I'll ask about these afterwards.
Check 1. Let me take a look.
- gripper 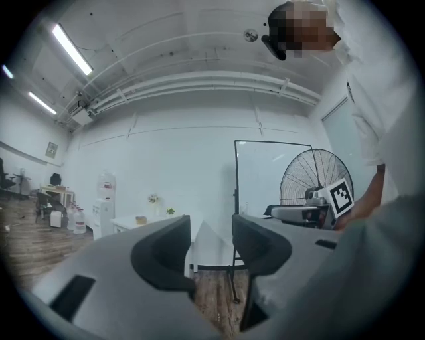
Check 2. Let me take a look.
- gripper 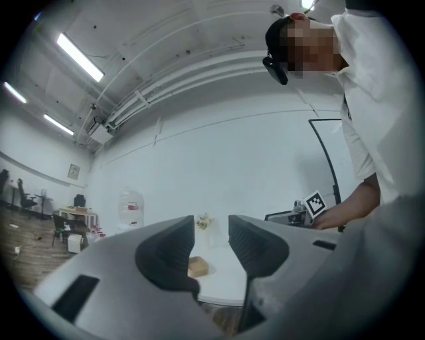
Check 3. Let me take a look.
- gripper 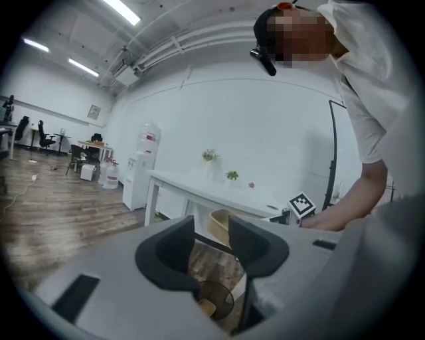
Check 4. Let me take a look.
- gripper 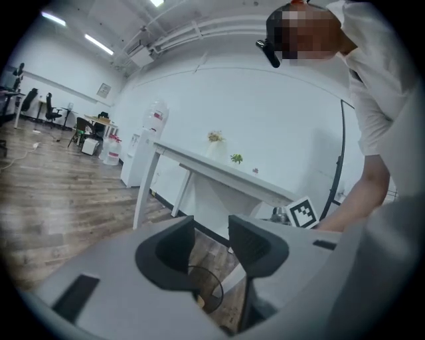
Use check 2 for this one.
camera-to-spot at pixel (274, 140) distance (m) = 0.98
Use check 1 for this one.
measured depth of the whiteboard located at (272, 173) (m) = 1.06
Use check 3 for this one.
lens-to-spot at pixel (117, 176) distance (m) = 1.68
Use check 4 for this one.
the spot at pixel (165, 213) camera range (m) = 1.10
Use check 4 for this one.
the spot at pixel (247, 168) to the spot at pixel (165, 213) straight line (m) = 1.07
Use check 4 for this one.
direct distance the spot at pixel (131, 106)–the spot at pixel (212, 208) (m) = 3.26
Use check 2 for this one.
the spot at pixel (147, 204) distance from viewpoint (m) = 1.21
